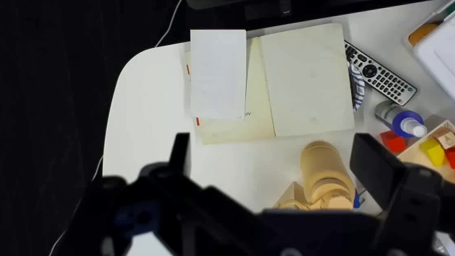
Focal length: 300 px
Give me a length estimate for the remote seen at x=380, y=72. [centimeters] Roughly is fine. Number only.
17
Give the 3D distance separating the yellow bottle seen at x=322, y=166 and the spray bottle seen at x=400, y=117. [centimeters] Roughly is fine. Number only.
17
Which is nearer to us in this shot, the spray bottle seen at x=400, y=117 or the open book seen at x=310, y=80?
spray bottle
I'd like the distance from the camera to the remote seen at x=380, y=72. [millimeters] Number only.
655
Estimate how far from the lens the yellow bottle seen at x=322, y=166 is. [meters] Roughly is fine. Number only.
0.58
